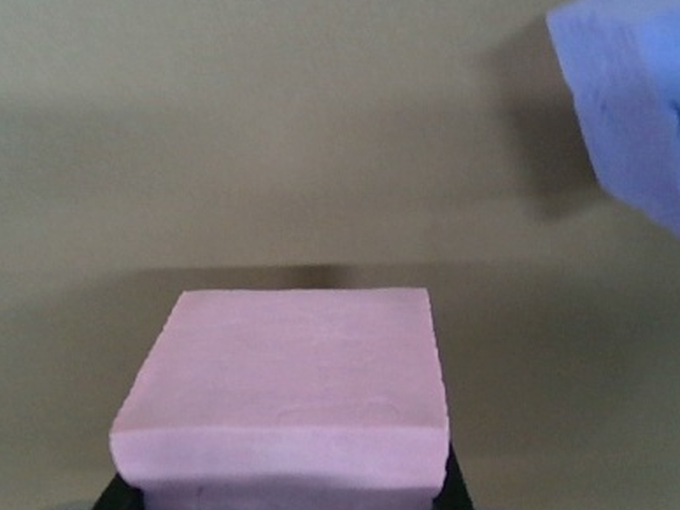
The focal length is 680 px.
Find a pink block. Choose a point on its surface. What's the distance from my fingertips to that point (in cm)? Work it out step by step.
Where the fingertips would meet: at (295, 490), depth ≈ 16.4 cm
Pink block: at (281, 432), depth ≈ 11.9 cm
Ahead = object depth - fingertip depth = 11.9 - 16.4 = -4.5 cm
Right of the fingertips ≈ 0.0 cm
Down from the fingertips ≈ -2.7 cm
Straight-line distance = √(ahead² + right² + down²) = √((-4.5)² + 0.0² + (-2.7)²) = 5.2 cm
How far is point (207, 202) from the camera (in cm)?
20.9
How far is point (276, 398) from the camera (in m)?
0.127
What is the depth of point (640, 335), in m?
0.236
